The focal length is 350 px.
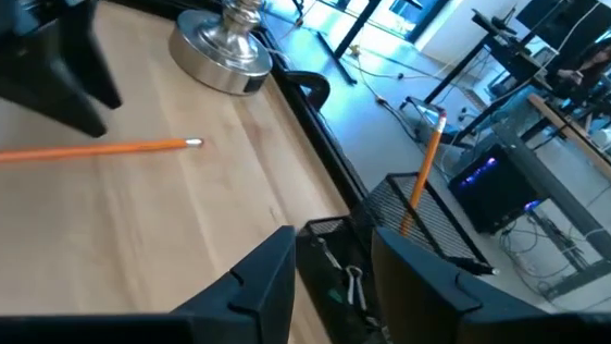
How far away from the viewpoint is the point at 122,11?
0.422m

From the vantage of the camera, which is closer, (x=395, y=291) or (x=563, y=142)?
(x=395, y=291)

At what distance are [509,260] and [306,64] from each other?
2092 millimetres

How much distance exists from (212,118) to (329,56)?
3.026 m

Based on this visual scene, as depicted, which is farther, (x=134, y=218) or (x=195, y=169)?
(x=195, y=169)

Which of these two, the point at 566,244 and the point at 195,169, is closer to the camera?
the point at 195,169

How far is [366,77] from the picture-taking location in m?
3.338

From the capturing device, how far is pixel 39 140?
25.6 cm

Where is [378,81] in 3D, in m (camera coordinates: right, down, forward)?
(0.721, -0.890, 3.475)

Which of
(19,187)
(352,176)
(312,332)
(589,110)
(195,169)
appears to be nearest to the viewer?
(19,187)

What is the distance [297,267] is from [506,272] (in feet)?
8.223

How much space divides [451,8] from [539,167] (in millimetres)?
2742

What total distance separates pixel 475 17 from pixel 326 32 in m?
1.336

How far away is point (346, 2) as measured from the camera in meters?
3.837

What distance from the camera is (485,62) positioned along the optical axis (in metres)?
3.798

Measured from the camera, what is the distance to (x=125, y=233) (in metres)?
0.244

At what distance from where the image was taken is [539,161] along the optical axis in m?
2.458

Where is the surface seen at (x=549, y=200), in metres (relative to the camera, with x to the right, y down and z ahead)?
(1.823, 0.216, 2.602)

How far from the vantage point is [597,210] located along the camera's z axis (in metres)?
2.452

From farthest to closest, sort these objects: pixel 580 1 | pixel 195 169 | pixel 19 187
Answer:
pixel 580 1 → pixel 195 169 → pixel 19 187

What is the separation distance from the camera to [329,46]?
333.4 cm

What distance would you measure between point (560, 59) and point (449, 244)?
9.875 ft

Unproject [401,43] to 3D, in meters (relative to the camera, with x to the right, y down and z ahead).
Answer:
(1.263, -1.690, 4.644)
